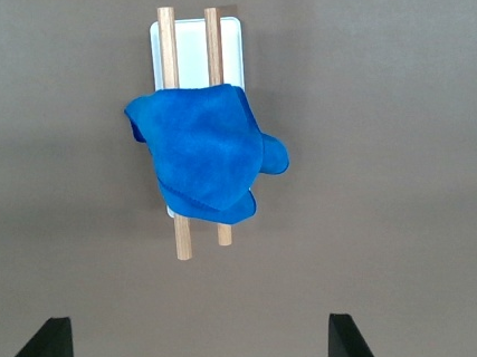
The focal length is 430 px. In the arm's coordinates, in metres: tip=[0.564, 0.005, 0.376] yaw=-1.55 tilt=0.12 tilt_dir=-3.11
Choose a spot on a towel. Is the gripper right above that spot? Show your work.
Towel: pixel (206, 141)
Going straight down, the gripper lands at: (218, 172)
Offset right in the image ≈ -0.010 m
Offset up in the image ≈ 0.029 m
Image right, in the arm's axes = (cos(yaw), sin(yaw)) = (cos(-1.55), sin(-1.55)) = (0.021, -1.000)
Image up, in the arm's axes = (-sin(yaw), cos(yaw)) = (1.000, 0.021)
Move = offset right × image right + offset up × image up = -0.010 × (0.021, -1.000) + 0.029 × (1.000, 0.021) = (0.029, 0.011) m
Target = tip + move = (0.564, 0.005) + (0.029, 0.011) = (0.593, 0.016) m
Length of the move = √(0.029² + 0.011²) = 0.031 m
Lined up (within 0.02 m)? 0.031 ≥ 0.02, so no
